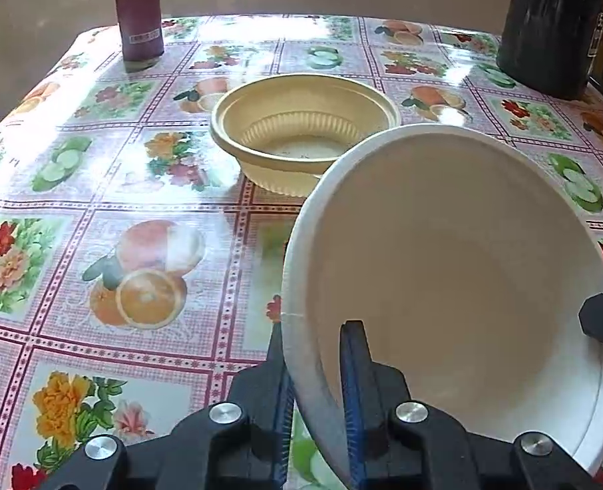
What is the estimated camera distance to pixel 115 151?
1.122 ft

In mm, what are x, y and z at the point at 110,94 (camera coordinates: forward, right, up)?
(426, -228, 175)

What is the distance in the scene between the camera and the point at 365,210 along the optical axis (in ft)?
0.489

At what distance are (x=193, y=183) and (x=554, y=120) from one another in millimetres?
416

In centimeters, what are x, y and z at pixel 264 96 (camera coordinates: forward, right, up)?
(33.8, -3.3, 12.7)

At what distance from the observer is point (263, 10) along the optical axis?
1139 millimetres

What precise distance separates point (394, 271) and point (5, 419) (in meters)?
0.223

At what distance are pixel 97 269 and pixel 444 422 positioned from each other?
0.243 metres

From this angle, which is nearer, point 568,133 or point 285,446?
point 285,446

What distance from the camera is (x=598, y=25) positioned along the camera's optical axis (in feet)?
1.260

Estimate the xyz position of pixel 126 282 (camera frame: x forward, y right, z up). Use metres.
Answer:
(0.244, -0.111, -0.025)

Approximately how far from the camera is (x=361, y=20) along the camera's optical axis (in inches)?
23.71

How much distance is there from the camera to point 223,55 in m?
0.501

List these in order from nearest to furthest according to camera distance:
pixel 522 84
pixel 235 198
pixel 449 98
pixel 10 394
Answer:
pixel 10 394 < pixel 235 198 < pixel 449 98 < pixel 522 84

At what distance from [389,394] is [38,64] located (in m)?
1.640

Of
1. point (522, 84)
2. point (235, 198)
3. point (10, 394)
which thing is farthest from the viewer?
point (522, 84)

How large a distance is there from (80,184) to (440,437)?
13.10 inches

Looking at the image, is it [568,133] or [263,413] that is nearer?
[263,413]

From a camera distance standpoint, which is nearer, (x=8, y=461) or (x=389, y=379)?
(x=389, y=379)

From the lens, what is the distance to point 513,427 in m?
0.138

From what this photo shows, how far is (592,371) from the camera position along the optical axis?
0.133 meters

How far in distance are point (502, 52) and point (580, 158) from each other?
238mm

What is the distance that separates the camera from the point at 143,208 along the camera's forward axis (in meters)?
0.291
